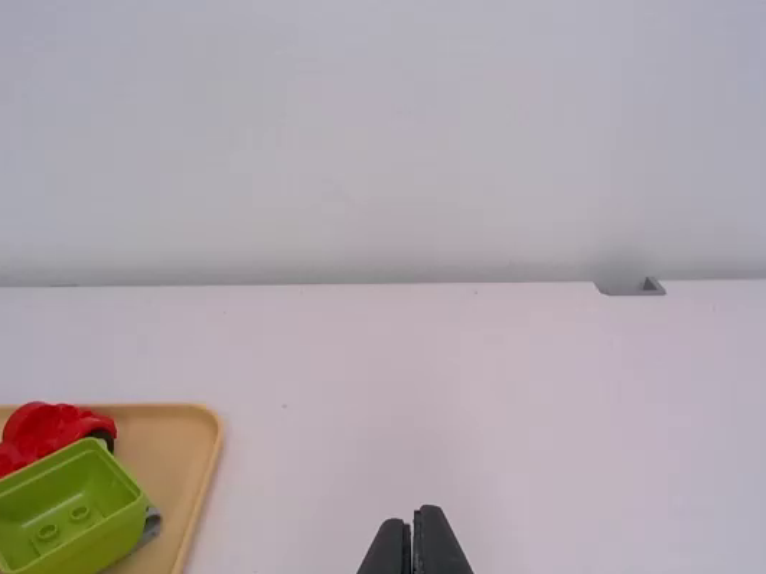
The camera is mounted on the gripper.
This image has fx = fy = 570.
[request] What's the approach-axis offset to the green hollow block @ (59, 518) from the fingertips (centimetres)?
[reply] around 15.1 centimetres
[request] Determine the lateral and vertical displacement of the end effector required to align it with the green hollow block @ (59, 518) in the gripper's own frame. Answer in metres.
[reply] left by 0.180 metres, then down by 0.140 metres
